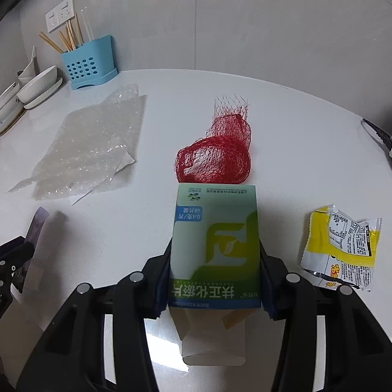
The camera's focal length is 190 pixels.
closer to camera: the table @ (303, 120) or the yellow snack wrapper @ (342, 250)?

the yellow snack wrapper

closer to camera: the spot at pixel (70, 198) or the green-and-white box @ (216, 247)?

the green-and-white box @ (216, 247)

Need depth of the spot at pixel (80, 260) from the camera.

15.7 cm

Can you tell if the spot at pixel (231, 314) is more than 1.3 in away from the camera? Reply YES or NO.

YES

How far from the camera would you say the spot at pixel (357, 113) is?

29.1 cm

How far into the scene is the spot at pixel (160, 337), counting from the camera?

12.1 cm

